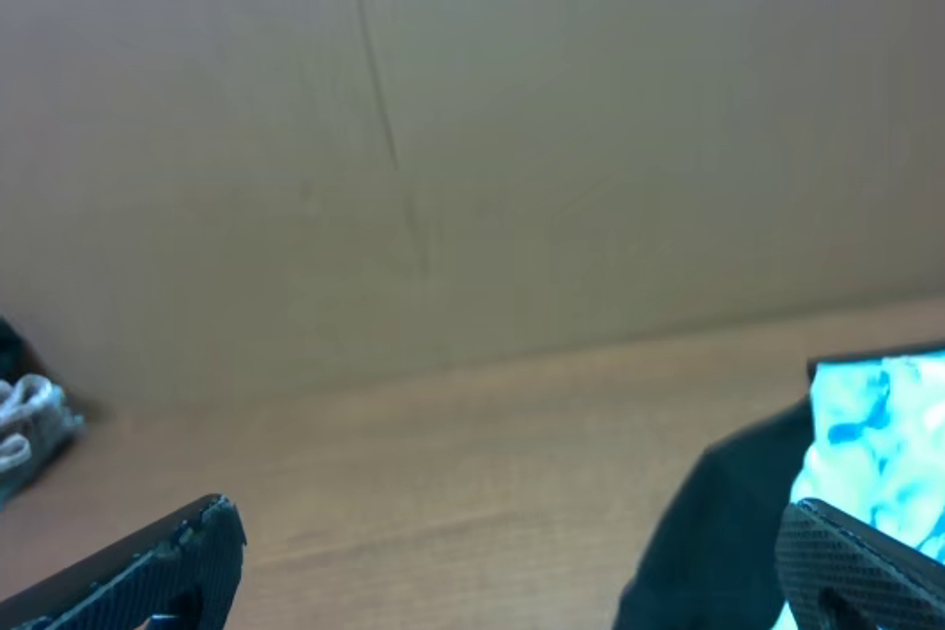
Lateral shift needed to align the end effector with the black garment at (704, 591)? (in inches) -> right by 4.3
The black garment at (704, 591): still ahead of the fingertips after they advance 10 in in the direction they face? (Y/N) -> N.
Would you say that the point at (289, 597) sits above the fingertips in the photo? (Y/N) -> N.
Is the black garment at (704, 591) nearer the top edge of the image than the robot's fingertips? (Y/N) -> N.
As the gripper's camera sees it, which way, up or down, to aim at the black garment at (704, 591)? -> down
